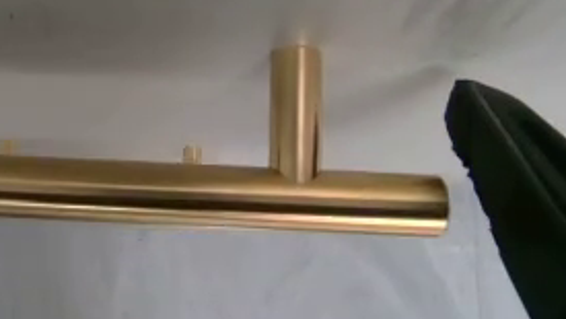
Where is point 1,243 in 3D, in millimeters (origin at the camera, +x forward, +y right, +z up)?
(502, -221, -67)

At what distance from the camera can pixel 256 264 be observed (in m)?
0.548

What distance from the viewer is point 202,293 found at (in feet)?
1.759

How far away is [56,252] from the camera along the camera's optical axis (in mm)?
512

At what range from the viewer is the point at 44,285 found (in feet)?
1.665

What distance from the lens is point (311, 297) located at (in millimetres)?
557

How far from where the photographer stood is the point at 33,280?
19.92 inches

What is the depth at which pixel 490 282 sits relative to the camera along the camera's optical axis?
59.4 centimetres

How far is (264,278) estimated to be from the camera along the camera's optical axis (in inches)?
21.61

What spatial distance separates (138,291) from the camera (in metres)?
0.524
